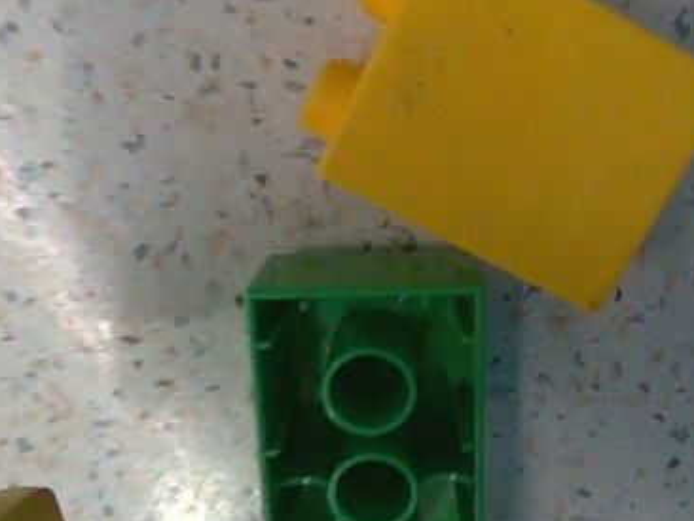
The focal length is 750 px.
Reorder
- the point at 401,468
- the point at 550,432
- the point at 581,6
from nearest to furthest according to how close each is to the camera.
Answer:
the point at 581,6
the point at 401,468
the point at 550,432

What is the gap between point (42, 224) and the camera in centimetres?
12.2

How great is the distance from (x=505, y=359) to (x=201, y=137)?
6.1 cm

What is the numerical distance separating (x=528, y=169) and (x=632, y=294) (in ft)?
0.15

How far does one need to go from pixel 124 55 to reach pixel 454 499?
8.6 cm

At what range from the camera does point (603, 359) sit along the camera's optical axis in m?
0.12

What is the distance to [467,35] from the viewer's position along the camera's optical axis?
8.0 centimetres

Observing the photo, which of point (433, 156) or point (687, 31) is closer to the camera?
point (433, 156)

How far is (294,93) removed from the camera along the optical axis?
114 millimetres

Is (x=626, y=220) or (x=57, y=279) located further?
(x=57, y=279)

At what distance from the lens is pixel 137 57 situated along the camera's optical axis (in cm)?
11.4

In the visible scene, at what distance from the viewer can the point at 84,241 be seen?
0.402 ft

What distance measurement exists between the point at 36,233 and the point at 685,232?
10.4 cm

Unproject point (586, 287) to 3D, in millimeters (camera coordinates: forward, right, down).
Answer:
(87, 29, 3)

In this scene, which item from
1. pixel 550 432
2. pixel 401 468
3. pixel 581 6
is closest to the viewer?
pixel 581 6

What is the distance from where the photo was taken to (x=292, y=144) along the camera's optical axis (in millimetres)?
116

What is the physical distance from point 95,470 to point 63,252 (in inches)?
1.54

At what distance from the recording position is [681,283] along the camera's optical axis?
11.8 cm

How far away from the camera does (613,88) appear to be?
8.0cm

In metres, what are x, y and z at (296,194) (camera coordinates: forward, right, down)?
(0.118, -0.008, -0.010)

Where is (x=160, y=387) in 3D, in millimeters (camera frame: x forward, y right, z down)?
(128, -31, 21)

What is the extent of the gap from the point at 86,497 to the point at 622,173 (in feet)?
0.35

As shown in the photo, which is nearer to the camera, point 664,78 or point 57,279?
point 664,78
